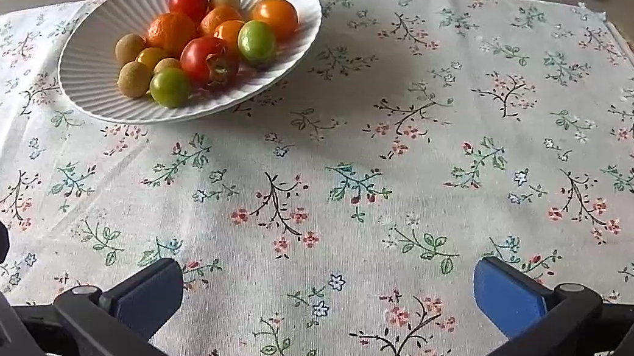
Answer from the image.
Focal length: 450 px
Q1. How much is the width of the oval green fruit at <256, 40>?
A: 2.6 cm
B: 4.2 cm
C: 1.6 cm
D: 1.0 cm
A1. A

Q2. What is the Euclidean distance between the cloth at <441, 128> and the tomato at <208, 59>?
A: 10.3 cm
B: 4.0 cm
C: 6.4 cm
D: 16.4 cm
A2. D

Q3. What's the 3D distance the orange at <174, 29> to the oval green fruit at <256, 40>?
A: 13.2 cm
B: 7.9 cm
C: 22.0 cm
D: 36.7 cm
A3. B

